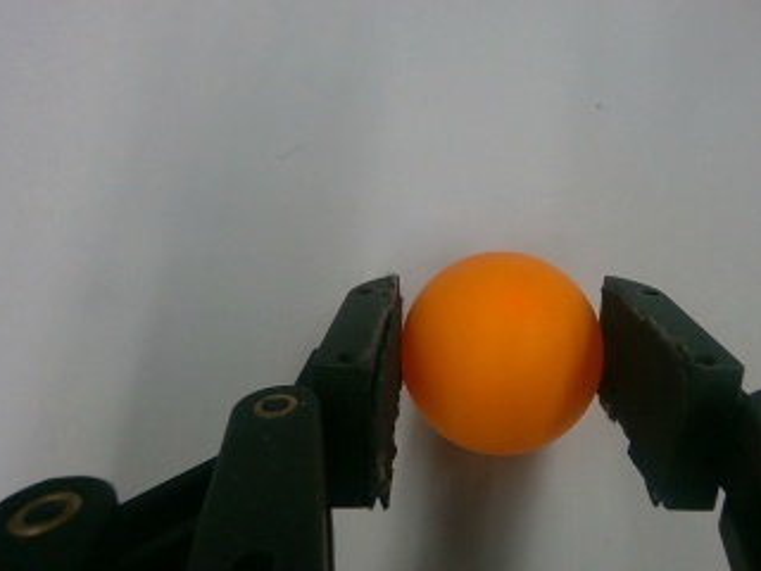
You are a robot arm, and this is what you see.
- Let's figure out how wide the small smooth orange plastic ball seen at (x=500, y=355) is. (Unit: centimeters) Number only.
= 3.4
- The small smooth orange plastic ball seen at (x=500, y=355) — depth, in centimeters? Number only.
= 7.6
